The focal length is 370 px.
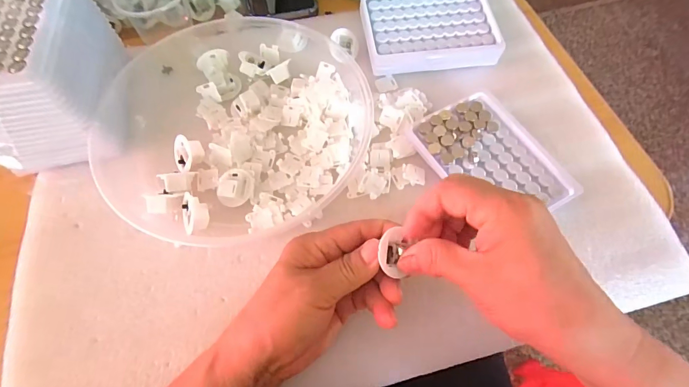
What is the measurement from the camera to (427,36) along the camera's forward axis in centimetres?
37.2

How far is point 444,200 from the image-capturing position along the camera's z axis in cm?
21.7

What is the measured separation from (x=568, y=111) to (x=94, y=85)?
1.420 ft

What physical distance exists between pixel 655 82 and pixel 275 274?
1.64m

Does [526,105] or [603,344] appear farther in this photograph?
[526,105]

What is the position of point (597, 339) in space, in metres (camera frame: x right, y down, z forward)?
(0.119, 0.069, 0.173)

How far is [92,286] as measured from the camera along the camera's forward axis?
11.11 inches

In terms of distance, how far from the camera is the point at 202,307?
279 mm

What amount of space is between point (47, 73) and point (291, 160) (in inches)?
7.44

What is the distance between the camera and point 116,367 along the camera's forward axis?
26.0 centimetres

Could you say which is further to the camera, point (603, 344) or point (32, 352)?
point (32, 352)

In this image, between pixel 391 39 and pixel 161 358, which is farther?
pixel 391 39

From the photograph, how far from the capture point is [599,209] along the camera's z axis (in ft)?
1.02

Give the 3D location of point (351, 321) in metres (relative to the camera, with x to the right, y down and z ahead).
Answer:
(0.005, 0.094, 0.271)

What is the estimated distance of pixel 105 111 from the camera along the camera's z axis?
1.050 feet

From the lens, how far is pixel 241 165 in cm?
32.4

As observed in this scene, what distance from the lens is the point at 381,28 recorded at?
37.6cm

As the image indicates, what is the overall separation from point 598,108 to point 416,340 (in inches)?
11.80

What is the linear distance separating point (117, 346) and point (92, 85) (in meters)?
0.21

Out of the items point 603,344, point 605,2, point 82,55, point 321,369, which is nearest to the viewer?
point 603,344

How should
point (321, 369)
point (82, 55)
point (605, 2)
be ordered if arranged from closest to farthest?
1. point (321, 369)
2. point (82, 55)
3. point (605, 2)

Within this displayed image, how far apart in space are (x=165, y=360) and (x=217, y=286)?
2.38 inches

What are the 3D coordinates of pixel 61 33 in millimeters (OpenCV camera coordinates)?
(-221, -125, 288)
